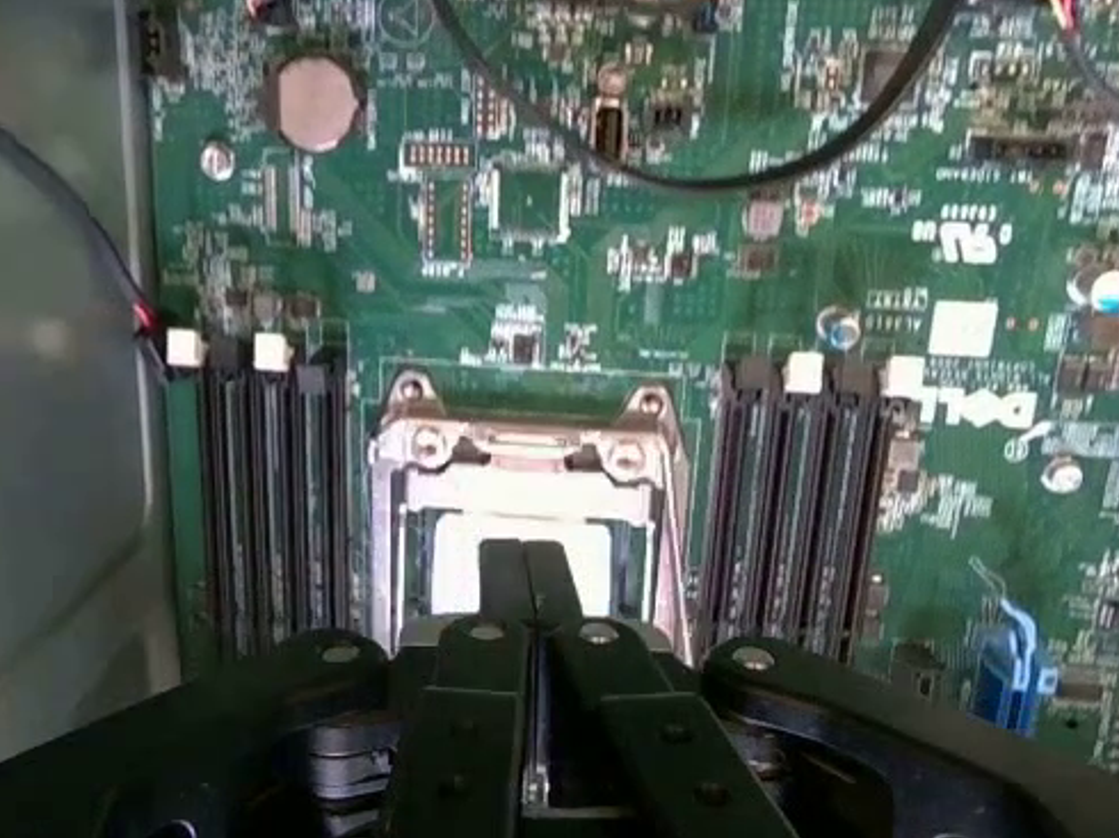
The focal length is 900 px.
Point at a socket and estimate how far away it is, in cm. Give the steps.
Location: (526, 448)
Edges: (370, 508), (685, 518)
Apparent span = √((685 - 370)² + (518 - 508)²) = 315 px
Physical span ≈ 7.7 cm
Depth = focal length · physical span / apparent span = 900 · 7.7 / 315 = 22.0 cm
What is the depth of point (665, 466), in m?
0.212
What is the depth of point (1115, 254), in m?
0.192
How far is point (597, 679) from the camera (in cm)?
9.8
